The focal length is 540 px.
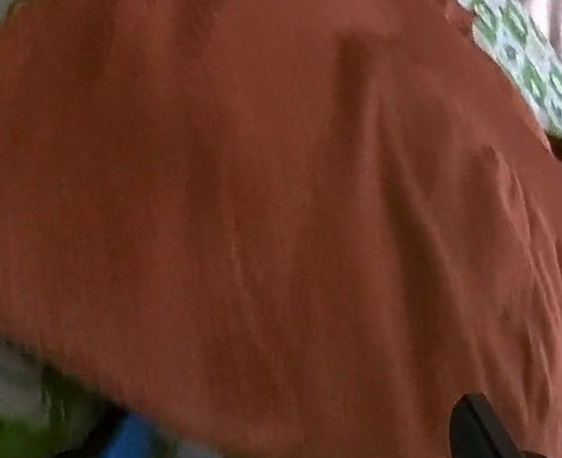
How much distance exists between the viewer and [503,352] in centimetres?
21.4

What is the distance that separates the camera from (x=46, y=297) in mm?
99

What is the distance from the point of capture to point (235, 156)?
15.0 cm

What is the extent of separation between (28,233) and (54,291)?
1.3cm

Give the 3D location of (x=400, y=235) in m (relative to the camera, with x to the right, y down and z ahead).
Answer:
(0.043, 0.002, 0.192)

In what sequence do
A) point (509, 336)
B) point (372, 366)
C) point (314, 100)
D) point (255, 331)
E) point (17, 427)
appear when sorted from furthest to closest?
point (509, 336)
point (314, 100)
point (372, 366)
point (255, 331)
point (17, 427)

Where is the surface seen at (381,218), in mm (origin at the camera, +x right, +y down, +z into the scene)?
(35, -4, 187)

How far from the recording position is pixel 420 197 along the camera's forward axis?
0.208 meters

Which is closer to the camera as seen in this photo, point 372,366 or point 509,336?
point 372,366

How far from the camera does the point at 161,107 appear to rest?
138 millimetres

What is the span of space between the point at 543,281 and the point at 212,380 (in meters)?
0.216

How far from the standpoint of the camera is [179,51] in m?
0.149

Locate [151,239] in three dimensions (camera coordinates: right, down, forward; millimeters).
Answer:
(-30, 2, 121)

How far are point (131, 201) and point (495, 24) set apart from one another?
1.273ft

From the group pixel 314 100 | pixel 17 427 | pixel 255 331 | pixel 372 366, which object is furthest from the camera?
pixel 314 100

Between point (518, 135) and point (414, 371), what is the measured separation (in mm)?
203

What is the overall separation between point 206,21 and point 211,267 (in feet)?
0.267

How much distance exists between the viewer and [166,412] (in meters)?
0.108

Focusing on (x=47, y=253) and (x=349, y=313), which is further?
(x=349, y=313)

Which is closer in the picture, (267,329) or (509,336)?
(267,329)

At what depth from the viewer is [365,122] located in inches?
7.97

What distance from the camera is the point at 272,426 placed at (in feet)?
0.415
